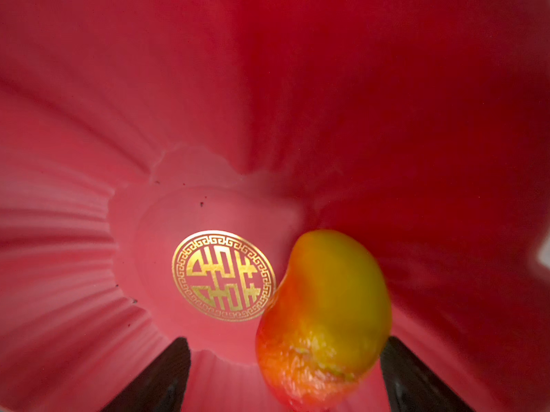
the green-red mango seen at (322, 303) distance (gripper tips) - 2.9 centimetres
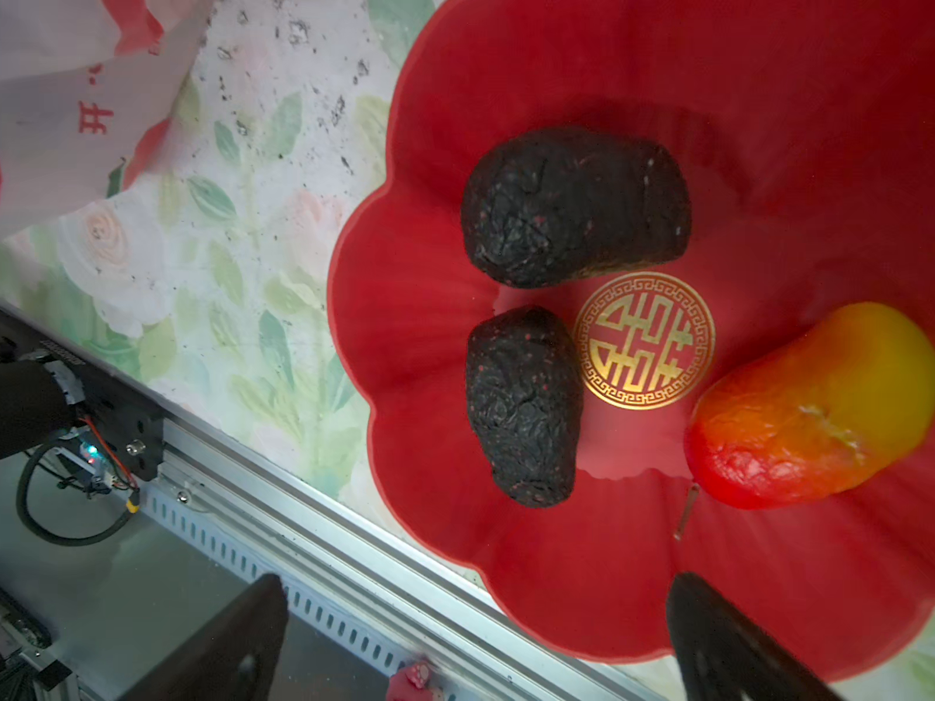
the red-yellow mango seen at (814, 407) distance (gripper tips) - 11.8 centimetres
